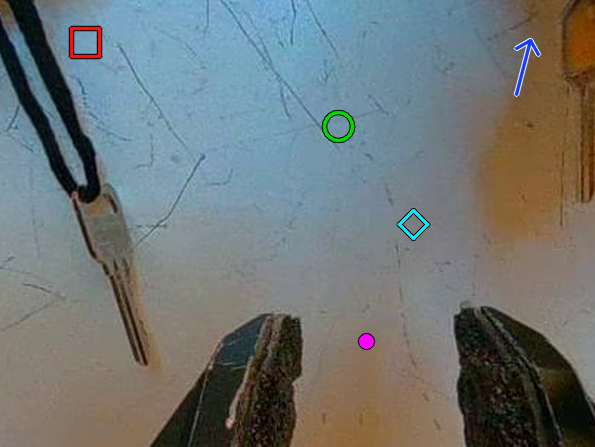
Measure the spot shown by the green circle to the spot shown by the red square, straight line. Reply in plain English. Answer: Straight line: 0.059m.
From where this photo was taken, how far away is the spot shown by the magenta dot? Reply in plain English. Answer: It's 0.144m away.
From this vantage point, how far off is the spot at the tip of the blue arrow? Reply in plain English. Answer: The depth is 0.146m.
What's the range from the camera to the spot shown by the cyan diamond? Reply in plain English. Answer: Looks like 0.147m.
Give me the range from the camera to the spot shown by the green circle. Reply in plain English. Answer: 0.144m from the camera.
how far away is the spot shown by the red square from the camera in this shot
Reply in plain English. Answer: It's 0.132m away.
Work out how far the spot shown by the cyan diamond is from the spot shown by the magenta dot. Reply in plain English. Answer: The distance is about 0.031m.
